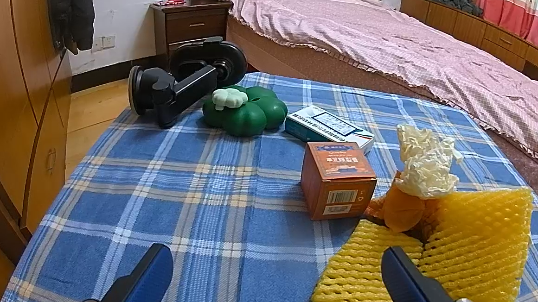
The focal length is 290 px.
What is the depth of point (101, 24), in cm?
142.7
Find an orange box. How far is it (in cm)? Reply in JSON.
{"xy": [337, 179], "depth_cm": 19.6}
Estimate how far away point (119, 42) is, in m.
1.577
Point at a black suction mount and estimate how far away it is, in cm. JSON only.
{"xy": [198, 62], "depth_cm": 35.5}
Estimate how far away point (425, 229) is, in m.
0.194
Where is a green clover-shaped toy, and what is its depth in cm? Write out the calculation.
Pixel: (239, 110)
Endpoints: (202, 111), (287, 111)
Size in pixels = 287 - 202 = 85 px
Real size ~ 9.4 cm
Distance = focal length * real size / size in pixels = 290 * 9.4 / 85 = 32.1 cm
